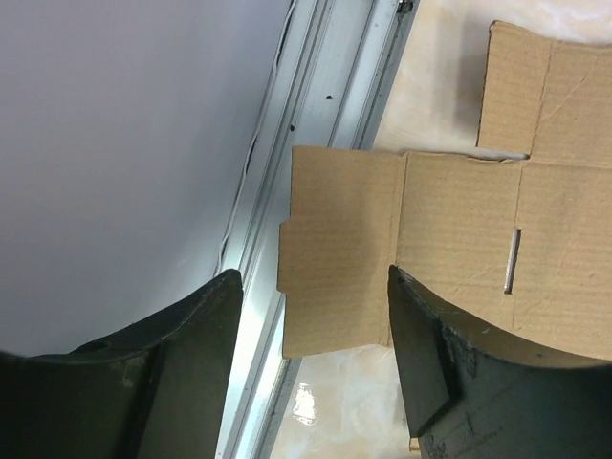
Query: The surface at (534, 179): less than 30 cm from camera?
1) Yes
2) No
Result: 1
